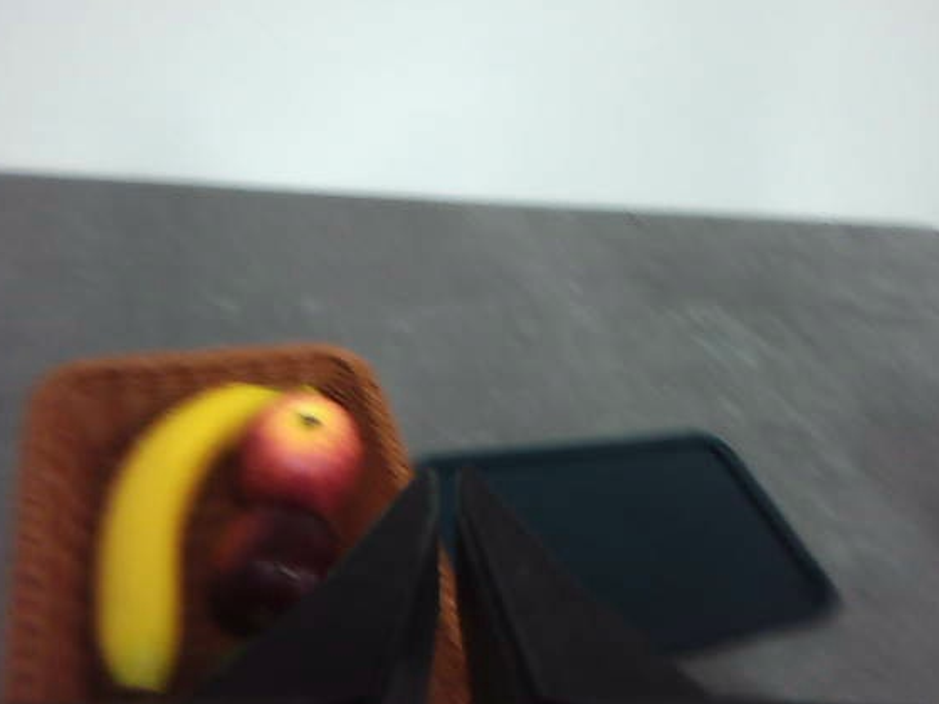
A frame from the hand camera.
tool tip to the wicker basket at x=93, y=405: 15 in
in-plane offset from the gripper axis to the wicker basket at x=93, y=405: left: 8 in / down: 5 in
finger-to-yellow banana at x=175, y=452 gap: 13 in
